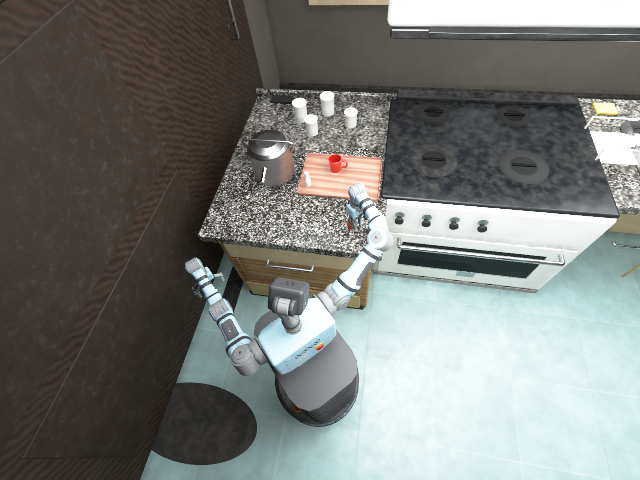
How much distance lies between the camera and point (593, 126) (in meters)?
2.043

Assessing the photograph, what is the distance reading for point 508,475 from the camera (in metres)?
1.876

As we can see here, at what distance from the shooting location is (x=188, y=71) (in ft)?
6.684

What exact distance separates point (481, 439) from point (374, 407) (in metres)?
0.633

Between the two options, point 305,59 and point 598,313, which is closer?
point 598,313

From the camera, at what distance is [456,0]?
4.907 ft

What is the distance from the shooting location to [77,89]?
131.6cm

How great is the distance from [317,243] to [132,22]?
4.437 ft

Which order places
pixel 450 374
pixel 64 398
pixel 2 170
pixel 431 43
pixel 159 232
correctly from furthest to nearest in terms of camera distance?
1. pixel 431 43
2. pixel 450 374
3. pixel 159 232
4. pixel 64 398
5. pixel 2 170

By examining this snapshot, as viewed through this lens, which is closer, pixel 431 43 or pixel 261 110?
pixel 261 110

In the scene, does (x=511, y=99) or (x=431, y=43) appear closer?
(x=511, y=99)

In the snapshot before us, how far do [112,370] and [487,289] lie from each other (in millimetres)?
2405

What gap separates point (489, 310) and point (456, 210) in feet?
3.204

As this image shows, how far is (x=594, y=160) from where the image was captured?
73.35 inches

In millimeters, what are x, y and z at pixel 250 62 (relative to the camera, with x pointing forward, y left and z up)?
(2913, 601, 1536)

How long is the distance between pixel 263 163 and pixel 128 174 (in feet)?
2.154

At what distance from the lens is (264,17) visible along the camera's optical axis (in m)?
3.269

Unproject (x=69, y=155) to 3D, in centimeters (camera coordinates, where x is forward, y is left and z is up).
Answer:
(131.3, 97.7, 32.9)

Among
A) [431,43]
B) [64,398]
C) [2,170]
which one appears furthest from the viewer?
[431,43]

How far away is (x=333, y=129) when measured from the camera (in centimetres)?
220.8

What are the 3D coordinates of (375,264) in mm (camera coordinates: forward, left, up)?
(2482, -409, -181)

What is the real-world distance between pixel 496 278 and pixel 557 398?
2.580 ft

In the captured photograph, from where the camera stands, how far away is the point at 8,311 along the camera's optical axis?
115.0 cm
